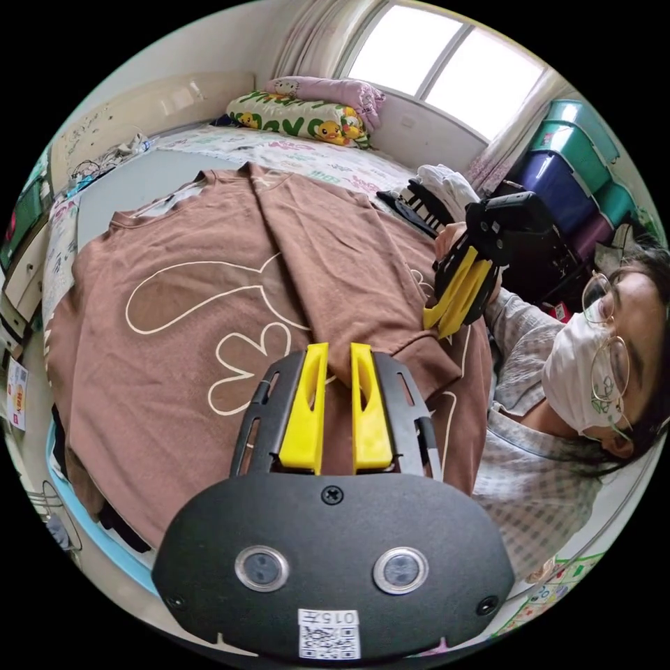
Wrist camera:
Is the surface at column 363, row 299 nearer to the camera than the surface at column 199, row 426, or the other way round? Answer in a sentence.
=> The surface at column 199, row 426 is the nearer one.
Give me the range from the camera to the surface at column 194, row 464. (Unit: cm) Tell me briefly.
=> Roughly 12.7 cm.
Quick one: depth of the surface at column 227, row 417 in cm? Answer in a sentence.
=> The depth is 15.9 cm.
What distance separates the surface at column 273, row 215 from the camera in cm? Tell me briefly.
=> Around 29.7 cm.
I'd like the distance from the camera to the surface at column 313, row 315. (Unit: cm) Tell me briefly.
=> Roughly 22.7 cm.
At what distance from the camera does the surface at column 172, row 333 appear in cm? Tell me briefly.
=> 17.4 cm from the camera.
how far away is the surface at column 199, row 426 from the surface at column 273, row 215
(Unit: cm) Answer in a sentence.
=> They're about 33.9 cm apart.
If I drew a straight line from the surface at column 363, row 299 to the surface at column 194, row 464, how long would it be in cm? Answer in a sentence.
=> I get 27.3 cm.
